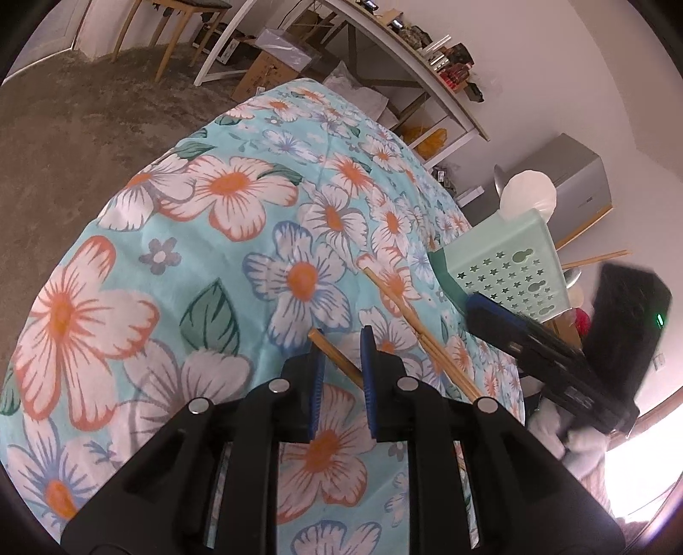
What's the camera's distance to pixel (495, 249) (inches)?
Roughly 9.1in.

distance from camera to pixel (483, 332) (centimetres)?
Pixel (483, 332) sits about 14.4cm away.

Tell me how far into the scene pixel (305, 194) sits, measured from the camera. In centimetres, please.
I'd estimate 15.2cm.

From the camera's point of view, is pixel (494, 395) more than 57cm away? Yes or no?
no

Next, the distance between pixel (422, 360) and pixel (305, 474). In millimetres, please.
Best guess: 113mm.

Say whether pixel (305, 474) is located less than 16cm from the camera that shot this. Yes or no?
yes

